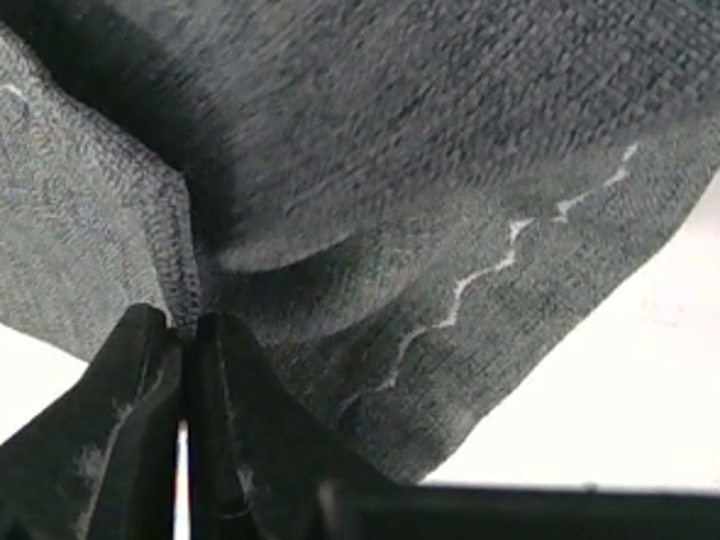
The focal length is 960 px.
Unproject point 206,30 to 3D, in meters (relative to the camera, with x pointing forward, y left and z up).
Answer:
(0.127, 0.021, 0.032)

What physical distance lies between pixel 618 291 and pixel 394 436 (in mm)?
59

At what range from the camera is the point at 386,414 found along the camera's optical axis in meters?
0.226

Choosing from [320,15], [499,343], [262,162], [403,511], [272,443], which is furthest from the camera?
[499,343]

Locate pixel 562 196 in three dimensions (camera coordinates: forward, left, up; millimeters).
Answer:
(188, -37, 14)

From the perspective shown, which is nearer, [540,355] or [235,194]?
[235,194]

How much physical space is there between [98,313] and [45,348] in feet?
0.144

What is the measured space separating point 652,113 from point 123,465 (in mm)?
69

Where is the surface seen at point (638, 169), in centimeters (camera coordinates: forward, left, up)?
(18.1, -4.9, 1.8)

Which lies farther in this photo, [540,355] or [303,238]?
[540,355]

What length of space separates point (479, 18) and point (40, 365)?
7.62 inches

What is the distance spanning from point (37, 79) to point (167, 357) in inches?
2.48

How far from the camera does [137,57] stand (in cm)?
14.4

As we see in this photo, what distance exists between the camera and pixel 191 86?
0.140 meters

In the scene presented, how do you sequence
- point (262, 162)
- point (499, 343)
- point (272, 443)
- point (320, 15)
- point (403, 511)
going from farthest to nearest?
1. point (499, 343)
2. point (262, 162)
3. point (320, 15)
4. point (272, 443)
5. point (403, 511)

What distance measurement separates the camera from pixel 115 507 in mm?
71

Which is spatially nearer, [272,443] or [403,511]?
[403,511]

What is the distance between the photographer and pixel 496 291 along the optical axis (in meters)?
0.208

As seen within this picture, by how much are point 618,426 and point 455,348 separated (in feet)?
0.210

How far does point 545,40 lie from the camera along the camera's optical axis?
0.108m

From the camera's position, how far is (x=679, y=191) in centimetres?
18.4

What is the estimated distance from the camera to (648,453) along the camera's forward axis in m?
0.267

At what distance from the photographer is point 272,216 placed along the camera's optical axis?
14.9 cm
